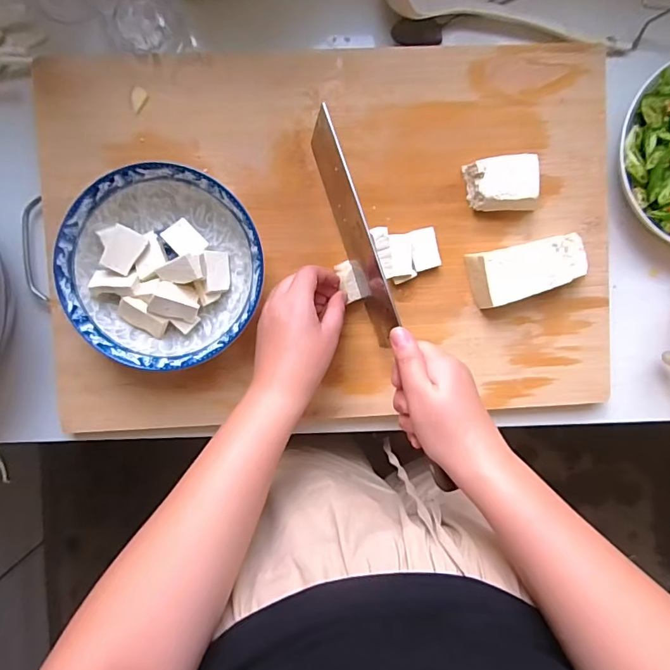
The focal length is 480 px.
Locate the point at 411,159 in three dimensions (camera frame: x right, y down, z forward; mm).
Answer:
(76, -175, 476)

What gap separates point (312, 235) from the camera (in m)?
0.482

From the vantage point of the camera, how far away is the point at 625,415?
1.726 feet

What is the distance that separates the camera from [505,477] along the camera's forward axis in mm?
328

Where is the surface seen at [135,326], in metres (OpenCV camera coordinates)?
(-0.189, -0.008, 0.453)

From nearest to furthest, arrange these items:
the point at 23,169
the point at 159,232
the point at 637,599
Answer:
1. the point at 637,599
2. the point at 159,232
3. the point at 23,169

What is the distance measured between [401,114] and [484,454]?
0.331 metres

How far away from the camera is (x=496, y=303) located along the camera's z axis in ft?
1.517

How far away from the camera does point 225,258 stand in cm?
46.4

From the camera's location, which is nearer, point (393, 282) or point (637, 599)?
point (637, 599)

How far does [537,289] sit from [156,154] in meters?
0.396

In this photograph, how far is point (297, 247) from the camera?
19.03 inches

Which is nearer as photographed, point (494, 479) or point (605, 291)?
point (494, 479)

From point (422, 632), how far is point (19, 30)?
2.036 feet

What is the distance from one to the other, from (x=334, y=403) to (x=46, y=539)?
3.259 ft

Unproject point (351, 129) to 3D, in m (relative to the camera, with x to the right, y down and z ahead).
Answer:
(0.016, -0.202, 0.469)

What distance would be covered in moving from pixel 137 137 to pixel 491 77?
354 millimetres

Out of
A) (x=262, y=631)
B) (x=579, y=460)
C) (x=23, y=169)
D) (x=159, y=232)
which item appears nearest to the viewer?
(x=262, y=631)

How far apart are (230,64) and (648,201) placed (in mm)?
436

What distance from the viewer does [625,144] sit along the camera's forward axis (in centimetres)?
47.7

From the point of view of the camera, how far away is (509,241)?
19.29 inches

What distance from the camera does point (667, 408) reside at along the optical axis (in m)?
0.522

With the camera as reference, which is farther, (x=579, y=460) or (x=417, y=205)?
(x=579, y=460)
